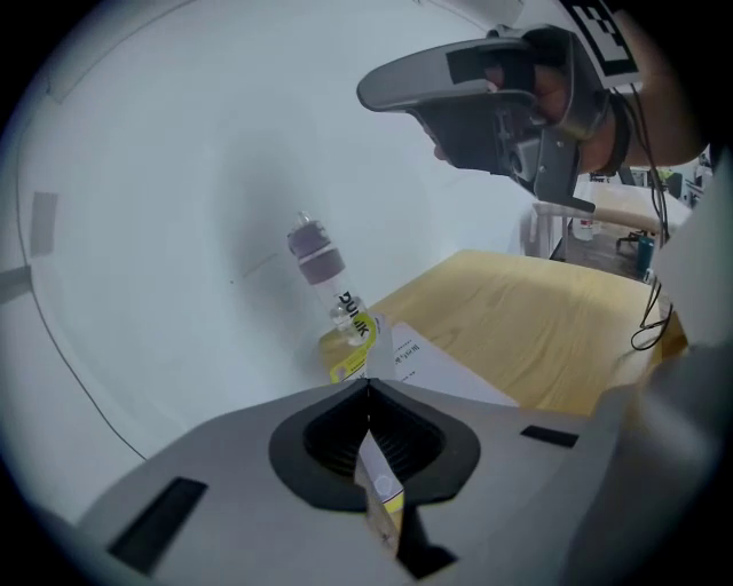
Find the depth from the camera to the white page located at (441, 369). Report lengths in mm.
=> 250 mm
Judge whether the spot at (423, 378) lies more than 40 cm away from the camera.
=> no
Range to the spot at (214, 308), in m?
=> 0.355 m
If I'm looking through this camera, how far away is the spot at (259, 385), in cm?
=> 44.6 cm
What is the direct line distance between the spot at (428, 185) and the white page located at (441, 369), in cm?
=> 53.0 cm
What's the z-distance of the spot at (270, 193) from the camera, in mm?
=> 343 mm
